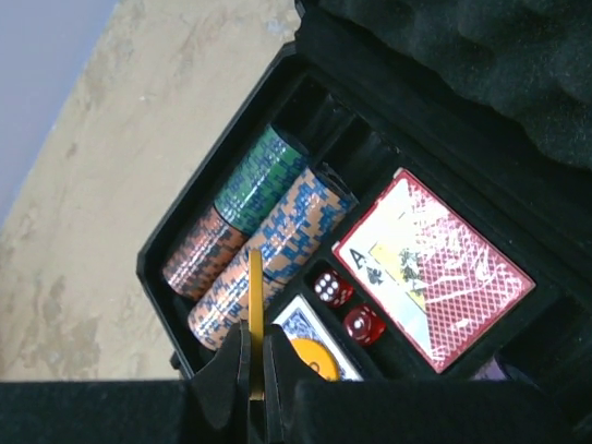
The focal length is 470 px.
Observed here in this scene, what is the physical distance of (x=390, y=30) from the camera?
25.5 centimetres

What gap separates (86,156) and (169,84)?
0.488 ft

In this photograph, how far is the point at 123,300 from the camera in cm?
44.7

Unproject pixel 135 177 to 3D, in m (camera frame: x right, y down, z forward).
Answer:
(-0.162, -0.045, 0.467)

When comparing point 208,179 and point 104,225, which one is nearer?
point 208,179

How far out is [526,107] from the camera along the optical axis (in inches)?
8.04

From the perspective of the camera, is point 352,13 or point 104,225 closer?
point 352,13

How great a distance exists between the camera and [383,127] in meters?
0.27

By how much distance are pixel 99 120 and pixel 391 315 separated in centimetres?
41.3

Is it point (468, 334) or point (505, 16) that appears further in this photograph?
point (468, 334)

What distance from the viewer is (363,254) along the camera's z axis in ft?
0.91

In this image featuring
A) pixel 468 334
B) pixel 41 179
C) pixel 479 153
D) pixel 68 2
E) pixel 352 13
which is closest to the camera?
pixel 479 153

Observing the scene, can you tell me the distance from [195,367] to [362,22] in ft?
0.78

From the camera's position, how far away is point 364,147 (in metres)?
0.30

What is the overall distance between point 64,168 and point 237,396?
1.789ft

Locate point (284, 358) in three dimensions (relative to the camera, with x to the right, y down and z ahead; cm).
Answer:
(-0.3, 3.1, 10.7)

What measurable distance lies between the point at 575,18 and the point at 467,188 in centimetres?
8.6

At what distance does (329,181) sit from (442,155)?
0.245 ft

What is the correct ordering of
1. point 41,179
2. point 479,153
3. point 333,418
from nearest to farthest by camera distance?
1. point 333,418
2. point 479,153
3. point 41,179

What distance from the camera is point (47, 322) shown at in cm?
52.4

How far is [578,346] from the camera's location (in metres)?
0.23

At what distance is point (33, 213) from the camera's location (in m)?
0.58

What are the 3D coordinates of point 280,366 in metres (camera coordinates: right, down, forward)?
(-0.003, 0.030, 0.100)
